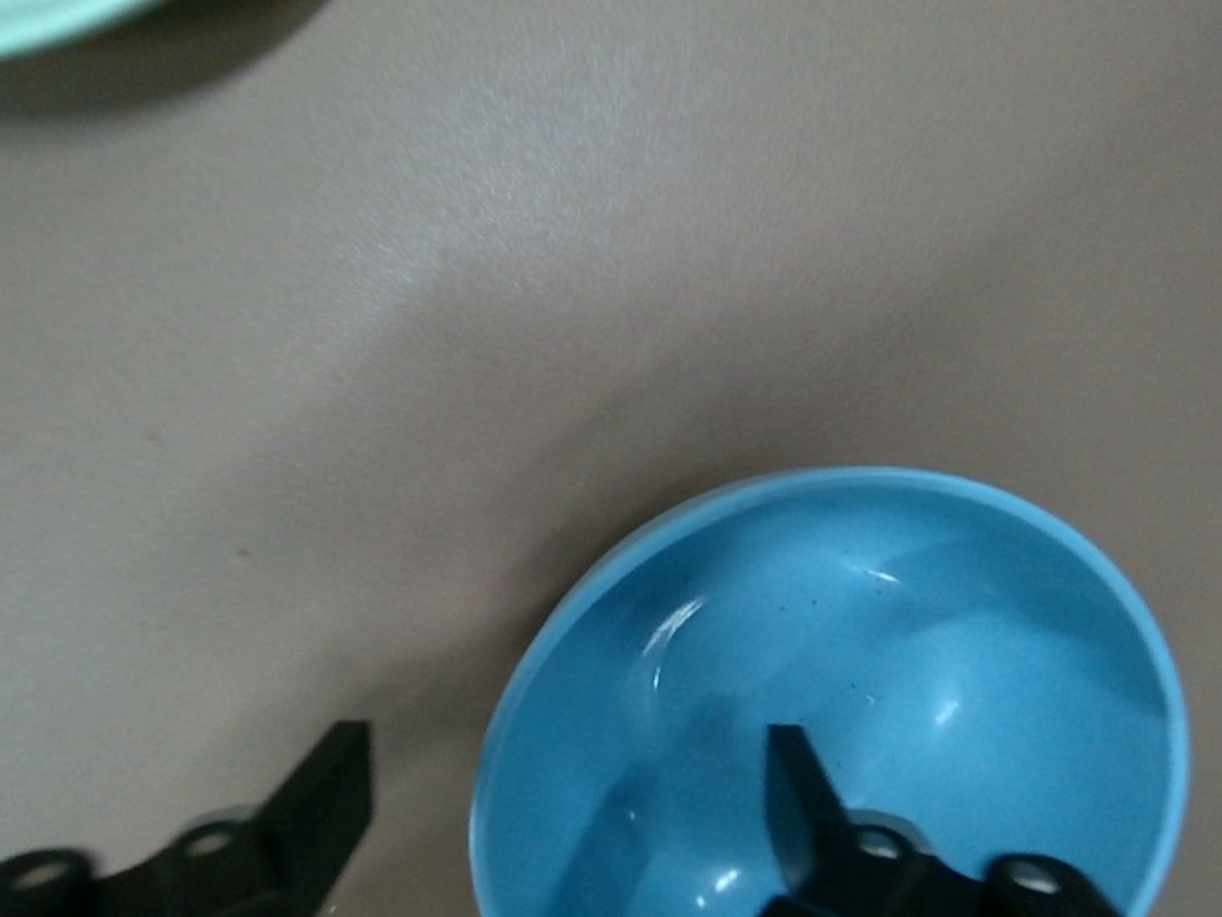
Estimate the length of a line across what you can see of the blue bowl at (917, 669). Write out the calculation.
Physical span ≈ 12.8 cm
Opposite edges: (505, 692), (1180, 692)
Span in pixels = 1180 - 505 = 675 px
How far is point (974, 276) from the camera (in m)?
0.164
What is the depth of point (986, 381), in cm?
16.9
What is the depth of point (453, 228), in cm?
15.2
